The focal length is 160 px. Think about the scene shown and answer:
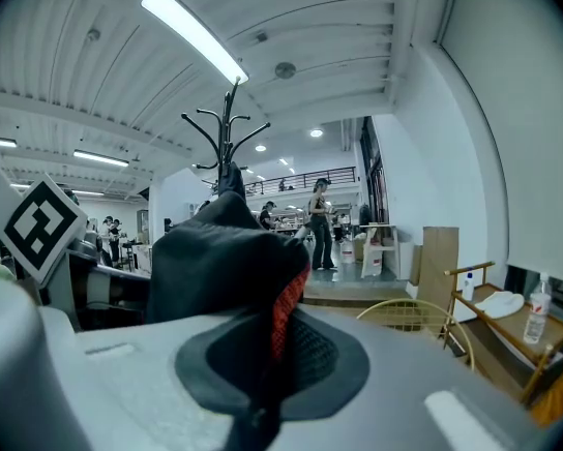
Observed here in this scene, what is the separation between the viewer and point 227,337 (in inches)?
2.41

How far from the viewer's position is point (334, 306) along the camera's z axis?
1761 mm

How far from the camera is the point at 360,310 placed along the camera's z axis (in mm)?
1580

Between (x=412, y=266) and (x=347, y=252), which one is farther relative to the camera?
(x=347, y=252)

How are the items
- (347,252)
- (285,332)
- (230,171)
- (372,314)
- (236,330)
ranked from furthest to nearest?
(347,252) > (372,314) > (230,171) > (285,332) > (236,330)

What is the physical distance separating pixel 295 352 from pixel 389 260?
265.9 cm

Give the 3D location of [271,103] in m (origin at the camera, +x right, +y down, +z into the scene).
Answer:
(-0.139, -1.830, 1.993)

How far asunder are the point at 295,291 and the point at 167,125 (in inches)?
129.39

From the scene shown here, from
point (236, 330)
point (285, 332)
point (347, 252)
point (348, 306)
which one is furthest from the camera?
point (347, 252)

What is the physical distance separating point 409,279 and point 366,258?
65.3 cm

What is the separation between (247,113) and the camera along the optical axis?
1.970 m

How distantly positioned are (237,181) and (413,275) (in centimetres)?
222.4

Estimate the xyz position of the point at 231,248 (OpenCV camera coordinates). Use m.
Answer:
(-0.031, 0.015, 0.094)

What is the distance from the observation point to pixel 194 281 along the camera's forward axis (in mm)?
92

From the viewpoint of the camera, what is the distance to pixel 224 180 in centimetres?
55.4

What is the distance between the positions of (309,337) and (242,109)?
2551 millimetres

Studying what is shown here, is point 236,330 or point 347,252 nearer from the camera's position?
point 236,330

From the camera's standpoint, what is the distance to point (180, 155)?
9.346 ft

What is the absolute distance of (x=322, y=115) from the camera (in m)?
2.010

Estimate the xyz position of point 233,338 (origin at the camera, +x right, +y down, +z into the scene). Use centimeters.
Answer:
(-2.3, 5.6, 6.5)

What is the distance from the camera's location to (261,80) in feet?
5.029

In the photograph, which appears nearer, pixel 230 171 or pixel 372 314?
pixel 230 171

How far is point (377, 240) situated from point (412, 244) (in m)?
0.557
